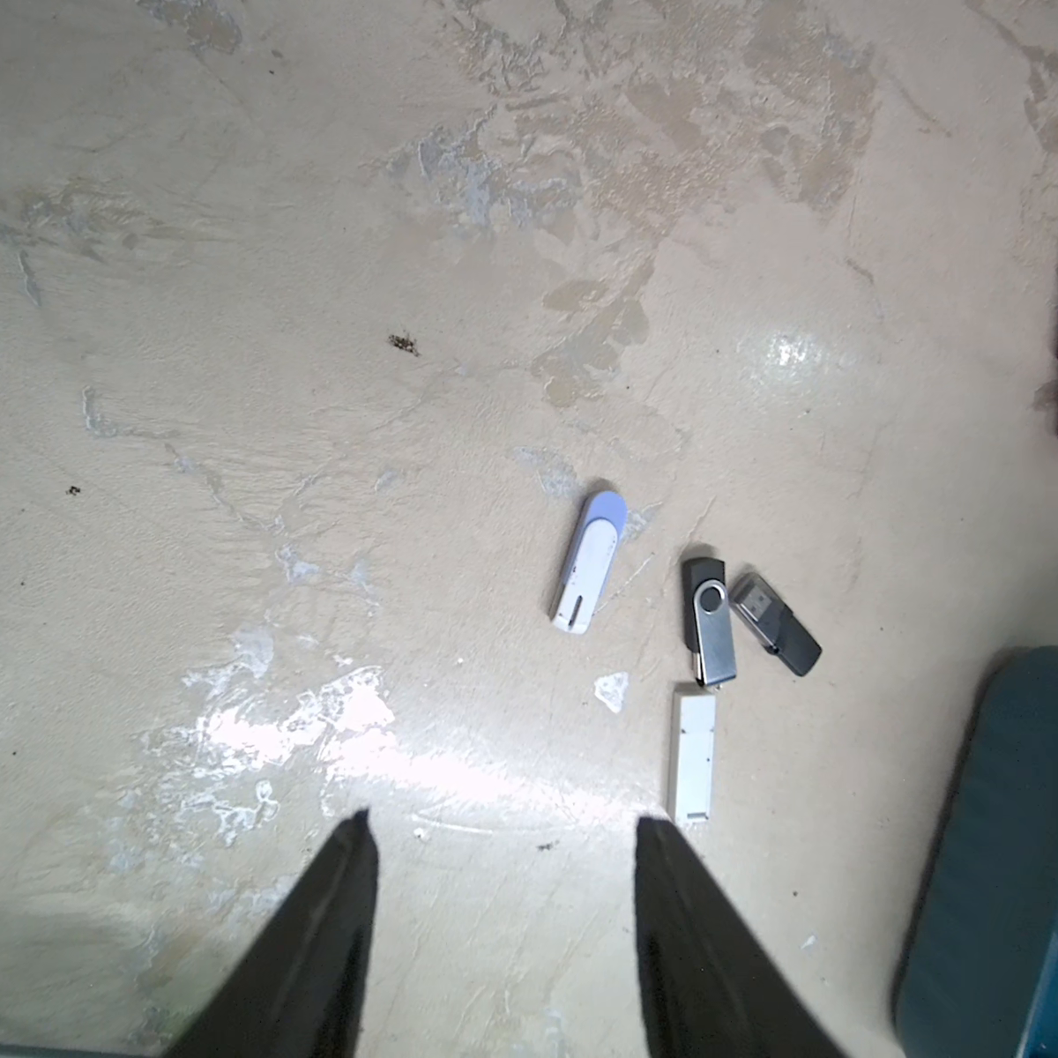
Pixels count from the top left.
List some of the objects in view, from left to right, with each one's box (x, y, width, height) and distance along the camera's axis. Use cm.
1. white usb drive: [553, 491, 75, 143], 25.4 cm
2. white usb drive: [668, 693, 49, 132], 27.1 cm
3. black silver usb drive: [682, 557, 54, 130], 26.6 cm
4. black usb drive: [731, 572, 91, 104], 27.5 cm

